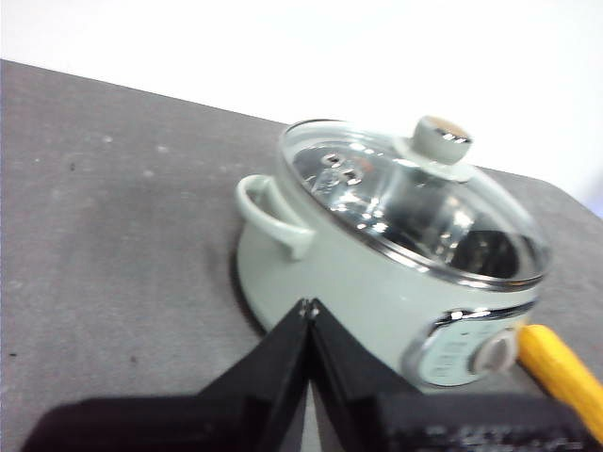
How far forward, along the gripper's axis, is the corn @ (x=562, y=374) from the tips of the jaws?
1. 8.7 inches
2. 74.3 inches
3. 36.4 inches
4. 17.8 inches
1.

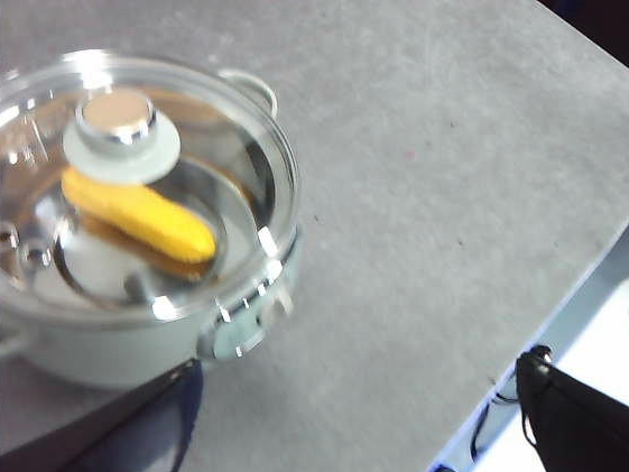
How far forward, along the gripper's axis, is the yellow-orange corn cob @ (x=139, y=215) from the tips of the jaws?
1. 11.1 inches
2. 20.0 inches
1.

